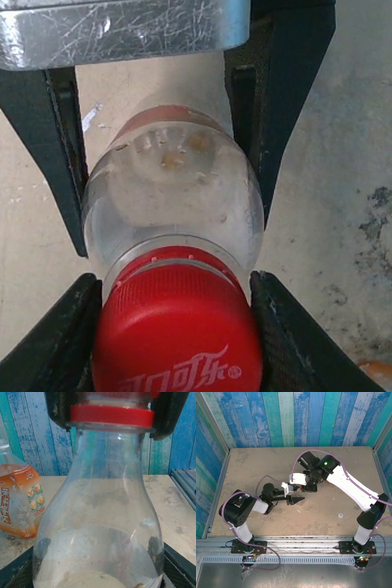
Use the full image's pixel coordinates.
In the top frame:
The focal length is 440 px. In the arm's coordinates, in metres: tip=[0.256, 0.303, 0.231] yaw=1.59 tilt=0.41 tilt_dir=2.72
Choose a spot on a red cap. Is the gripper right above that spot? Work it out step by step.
Red cap: pixel (176, 347)
Going straight down, the gripper lands at: (176, 292)
Offset right in the picture ≈ -0.004 m
Offset up in the picture ≈ -0.002 m
Picture right, in the arm's axes = (cos(yaw), sin(yaw)) = (cos(1.59), sin(1.59)) = (-0.019, 1.000)
Picture up, in the arm's axes = (-sin(yaw), cos(yaw)) = (-1.000, -0.019)
Move = offset right × picture right + offset up × picture up = -0.004 × (-0.019, 1.000) + (-0.002) × (-1.000, -0.019) = (0.002, -0.004) m
New position = tip + move = (0.256, 0.303) + (0.002, -0.004) = (0.258, 0.299) m
Distance to move = √(0.002² + (-0.004)²) = 0.004 m
Lined up (within 0.02 m)? 0.004 < 0.02, so yes
